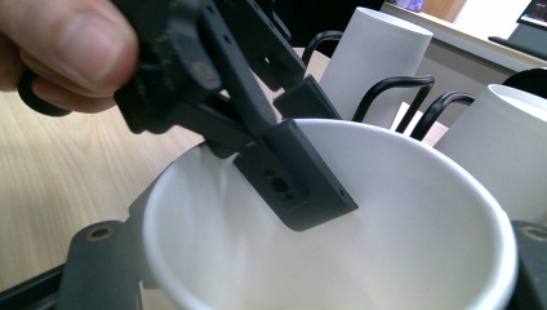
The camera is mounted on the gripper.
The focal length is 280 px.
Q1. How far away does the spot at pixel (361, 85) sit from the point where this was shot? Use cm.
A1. 18.6

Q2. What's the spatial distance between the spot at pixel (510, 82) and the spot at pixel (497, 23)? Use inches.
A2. 129.2

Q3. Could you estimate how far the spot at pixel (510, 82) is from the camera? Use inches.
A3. 32.4

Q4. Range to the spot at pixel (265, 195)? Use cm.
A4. 7.7

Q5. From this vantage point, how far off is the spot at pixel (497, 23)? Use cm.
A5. 319.4

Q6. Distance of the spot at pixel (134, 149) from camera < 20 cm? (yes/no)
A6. no

